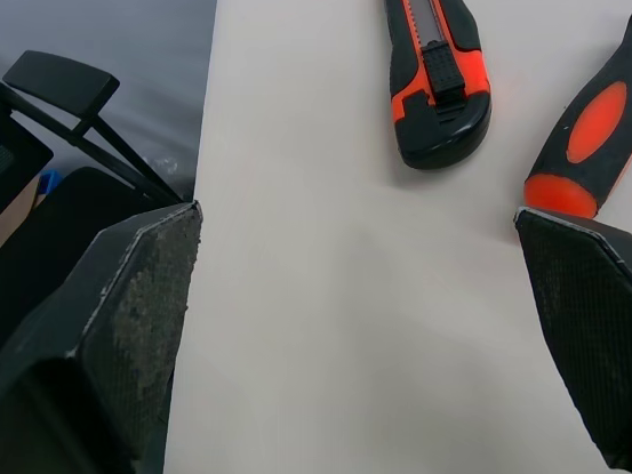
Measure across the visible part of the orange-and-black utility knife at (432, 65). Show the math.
Actual size ≈ 3.8 cm
Endpoints: (390, 69), (483, 62)
Size in pixels = sqrt((483 - 390)^2 + (69 - 62)^2) = 93 px
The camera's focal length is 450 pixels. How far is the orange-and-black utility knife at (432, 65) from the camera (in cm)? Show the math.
Depth = focal length * actual size / size in pixels = 450 * 3.8 / 93 = 18.4 cm
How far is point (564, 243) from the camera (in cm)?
8.0
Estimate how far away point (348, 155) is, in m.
0.189
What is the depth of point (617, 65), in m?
0.150
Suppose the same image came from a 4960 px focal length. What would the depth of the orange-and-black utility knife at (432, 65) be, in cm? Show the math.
Depth = focal length * actual size / size in pixels = 4960 * 3.8 / 93 = 202.7 cm
